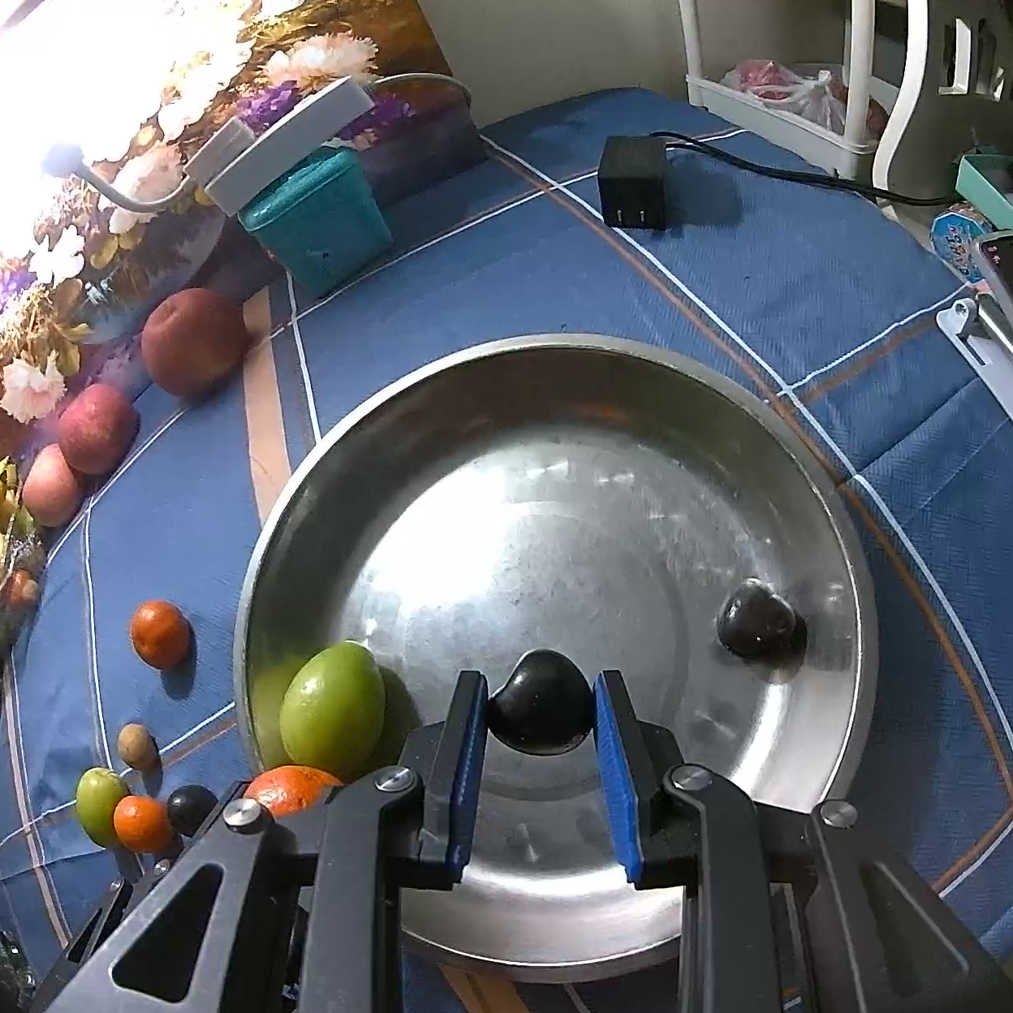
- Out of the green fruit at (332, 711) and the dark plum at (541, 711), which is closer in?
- The dark plum.
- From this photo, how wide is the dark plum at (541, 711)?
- 25 mm.
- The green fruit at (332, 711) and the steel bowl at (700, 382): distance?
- 176 mm.
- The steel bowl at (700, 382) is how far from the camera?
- 166 mm.
